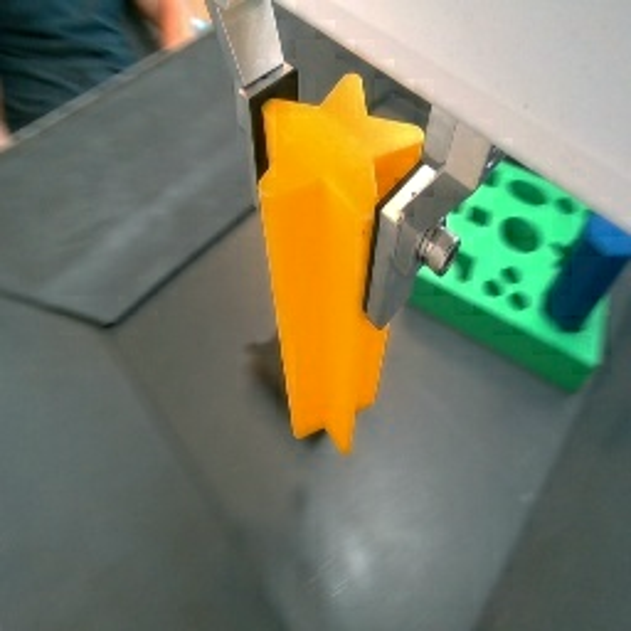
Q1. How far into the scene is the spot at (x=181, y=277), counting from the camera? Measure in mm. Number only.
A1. 571

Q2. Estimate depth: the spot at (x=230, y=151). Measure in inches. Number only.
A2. 24.2

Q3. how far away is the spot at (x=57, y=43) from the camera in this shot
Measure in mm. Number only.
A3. 812

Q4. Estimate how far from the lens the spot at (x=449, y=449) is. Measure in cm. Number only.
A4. 44.3

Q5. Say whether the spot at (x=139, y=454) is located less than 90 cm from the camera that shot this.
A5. yes

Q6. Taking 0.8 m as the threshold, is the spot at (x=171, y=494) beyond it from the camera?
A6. no

